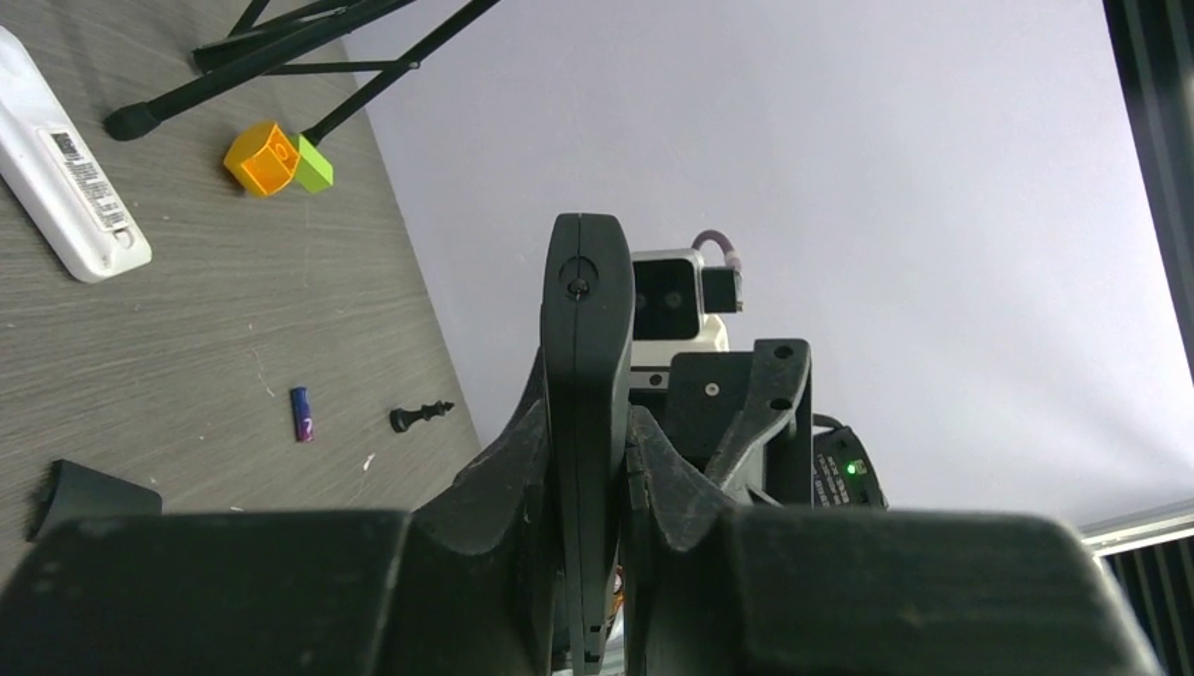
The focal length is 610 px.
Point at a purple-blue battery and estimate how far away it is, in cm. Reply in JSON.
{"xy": [303, 413], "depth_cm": 46.9}
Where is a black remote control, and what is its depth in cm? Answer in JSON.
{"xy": [586, 324], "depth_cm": 8.8}
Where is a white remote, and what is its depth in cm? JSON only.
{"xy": [64, 162], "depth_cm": 31.3}
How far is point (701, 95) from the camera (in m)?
0.792
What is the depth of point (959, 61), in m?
0.773
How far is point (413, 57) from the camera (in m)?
0.517
